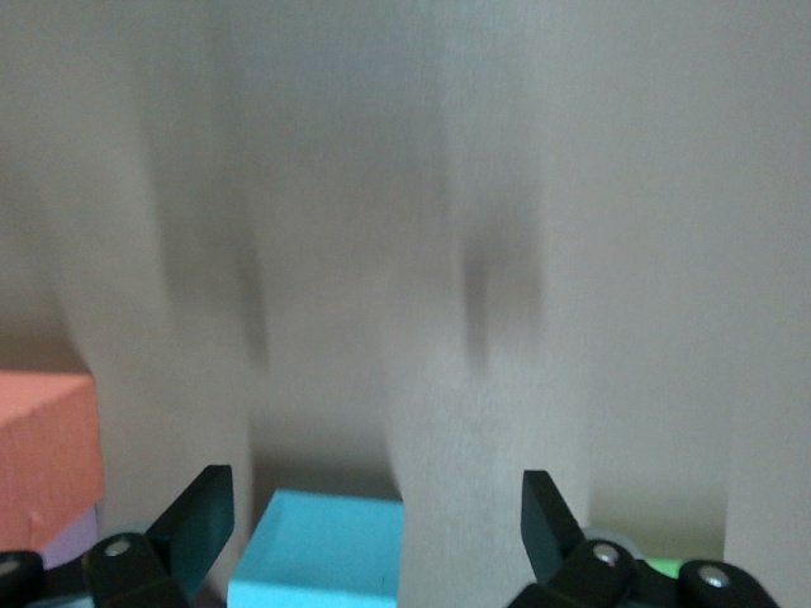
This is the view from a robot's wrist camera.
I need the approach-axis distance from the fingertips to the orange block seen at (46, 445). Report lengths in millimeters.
Counting only the direction the gripper points, the orange block seen at (46, 445) is ahead of the jaw tips by 33 mm.
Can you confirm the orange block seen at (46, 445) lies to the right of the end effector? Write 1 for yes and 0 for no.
0
